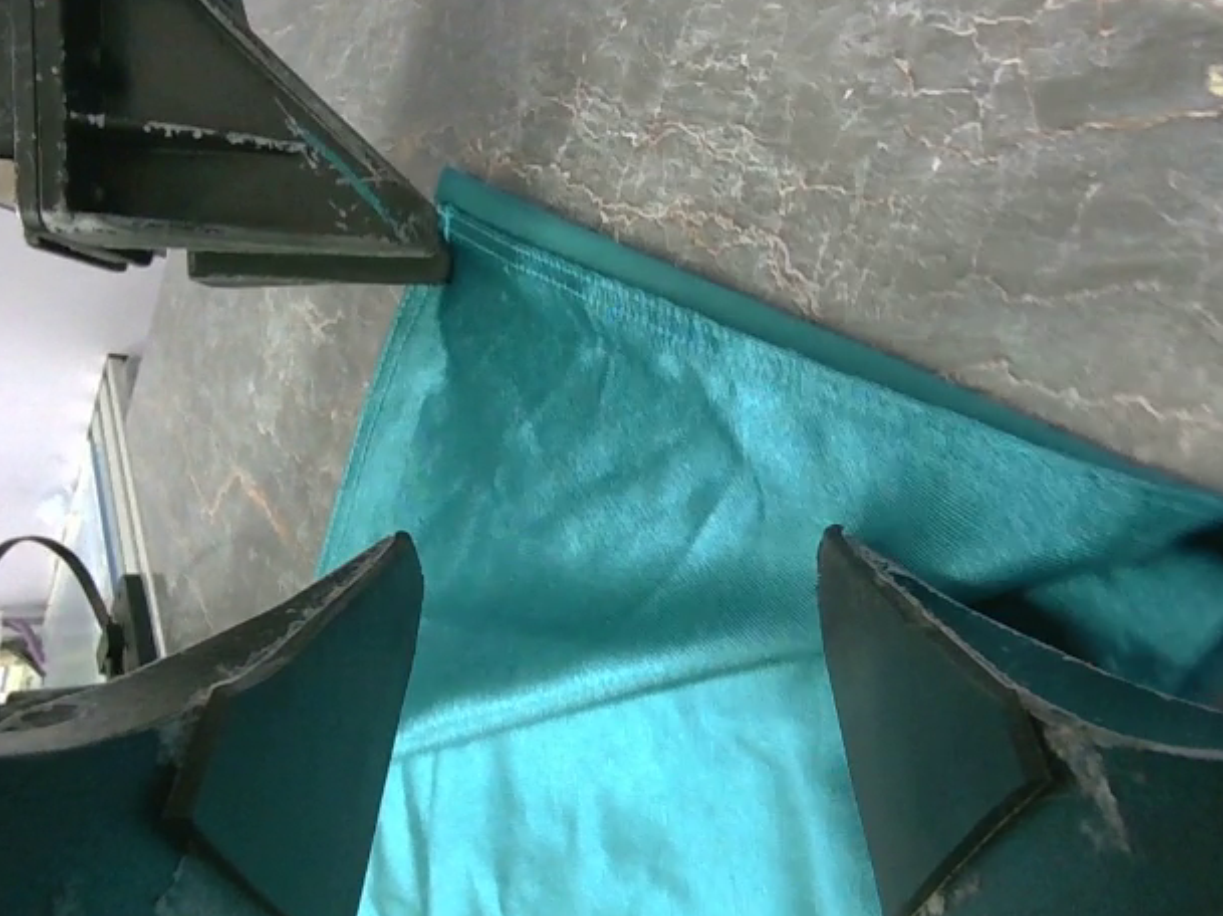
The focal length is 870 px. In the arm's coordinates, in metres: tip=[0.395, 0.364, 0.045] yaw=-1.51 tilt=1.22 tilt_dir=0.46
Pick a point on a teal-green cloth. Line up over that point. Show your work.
Teal-green cloth: at (627, 432)
Going straight down, the gripper lands at: (738, 557)
Error right in the image ≈ -0.032 m
Error up in the image ≈ 0.029 m
Image right, in the arm's axes = (cos(yaw), sin(yaw)) = (cos(-1.51), sin(-1.51)) = (0.061, -0.998)
Image up, in the arm's axes = (-sin(yaw), cos(yaw)) = (0.998, 0.061)
Move = error right · image right + error up · image up = -0.032 · (0.061, -0.998) + 0.029 · (0.998, 0.061) = (0.027, 0.034) m
Goal = tip + move = (0.395, 0.364) + (0.027, 0.034) = (0.422, 0.398) m
Distance to move = √(0.027² + 0.034²) = 0.043 m
Lined up before moving (within 0.02 m)? 0.043 ≥ 0.02, so no
